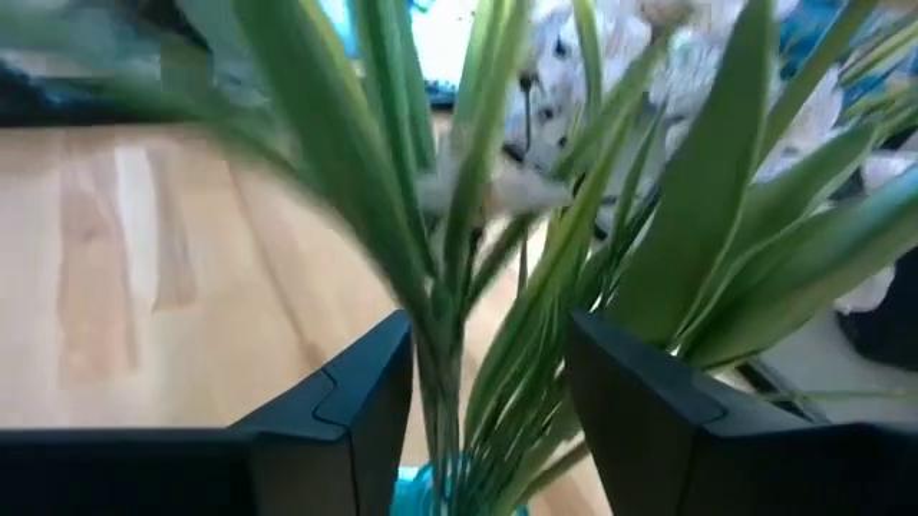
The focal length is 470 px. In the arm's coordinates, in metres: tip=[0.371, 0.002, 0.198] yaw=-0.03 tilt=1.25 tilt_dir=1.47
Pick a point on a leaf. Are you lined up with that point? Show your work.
Leaf: at (674, 263)
Where the gripper would land if it went straight down: (458, 435)
Offset right in the picture ≈ 0.034 m
Offset up in the picture ≈ 0.006 m
Picture right, in the arm's axes = (cos(yaw), sin(yaw)) = (cos(-0.03), sin(-0.03)) = (1.000, -0.030)
Picture up, in the arm's axes = (-sin(yaw), cos(yaw)) = (0.030, 1.000)
Move = offset right · picture right + offset up · picture up = 0.034 · (1.000, -0.030) + 0.006 · (0.030, 1.000) = (0.034, 0.005) m
New position = tip + move = (0.371, 0.002) + (0.034, 0.005) = (0.405, 0.007) m
Length of the move = √(0.034² + 0.005²) = 0.034 m
Lined up (within 0.02 m)? 0.034 ≥ 0.02, so no
